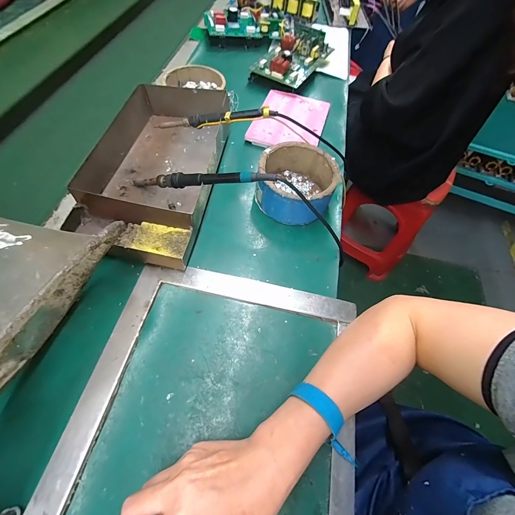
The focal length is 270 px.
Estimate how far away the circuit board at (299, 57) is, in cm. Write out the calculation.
Endpoints: (249, 78), (333, 49)
Actual size ~ 21.1 cm
Apparent size = sqrt((333 - 249)**2 + (78 - 49)**2) = 89 px
Depth = focal length * actual size / apparent size = 270 * 21.1 / 89 = 64.0 cm
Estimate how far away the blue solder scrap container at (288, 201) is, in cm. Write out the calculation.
Endpoints: (256, 184), (339, 183)
Actual size ~ 13.2 cm
Apparent size = sqrt((339 - 256)**2 + (184 - 183)**2) = 83 px
Depth = focal length * actual size / apparent size = 270 * 13.2 / 83 = 42.9 cm
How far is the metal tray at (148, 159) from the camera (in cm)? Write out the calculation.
Endpoints: (171, 86), (119, 255)
Actual size ~ 28.1 cm
Apparent size = sqrt((171 - 119)**2 + (255 - 86)**2) = 177 px
Depth = focal length * actual size / apparent size = 270 * 28.1 / 177 = 42.9 cm
